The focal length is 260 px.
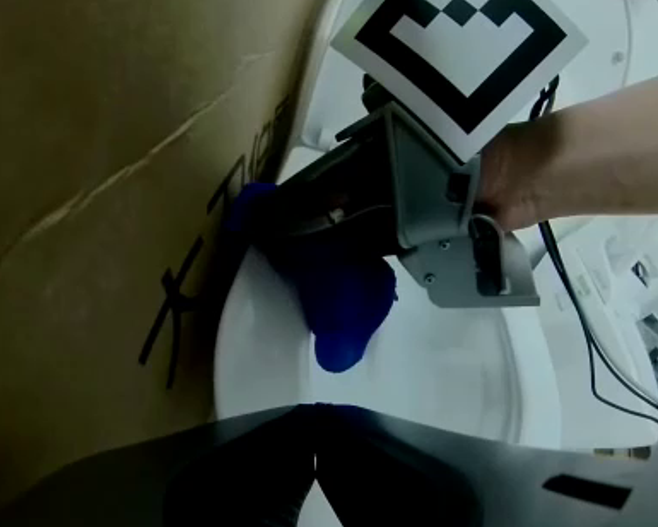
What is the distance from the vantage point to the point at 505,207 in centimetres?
11.0

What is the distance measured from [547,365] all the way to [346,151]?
0.35 meters

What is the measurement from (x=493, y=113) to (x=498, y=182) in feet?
0.15

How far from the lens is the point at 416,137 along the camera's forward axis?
80 mm

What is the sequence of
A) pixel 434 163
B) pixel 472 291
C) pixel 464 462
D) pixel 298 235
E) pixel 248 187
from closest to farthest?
1. pixel 464 462
2. pixel 434 163
3. pixel 472 291
4. pixel 298 235
5. pixel 248 187

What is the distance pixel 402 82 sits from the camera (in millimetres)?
71

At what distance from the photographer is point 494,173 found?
10.3 centimetres

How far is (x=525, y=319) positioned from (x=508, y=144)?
29.4 centimetres

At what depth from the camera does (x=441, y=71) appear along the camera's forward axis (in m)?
0.07

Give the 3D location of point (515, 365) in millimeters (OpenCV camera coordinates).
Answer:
(221, 117, 255)

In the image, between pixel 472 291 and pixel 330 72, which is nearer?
pixel 472 291

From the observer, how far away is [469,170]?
82mm

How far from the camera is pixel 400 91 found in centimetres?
7.3

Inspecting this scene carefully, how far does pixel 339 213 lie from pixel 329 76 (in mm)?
225

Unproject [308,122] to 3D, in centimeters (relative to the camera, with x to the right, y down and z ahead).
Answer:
(-2.4, -17.6, 29.8)

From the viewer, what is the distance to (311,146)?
32.1cm

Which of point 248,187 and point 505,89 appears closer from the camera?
point 505,89
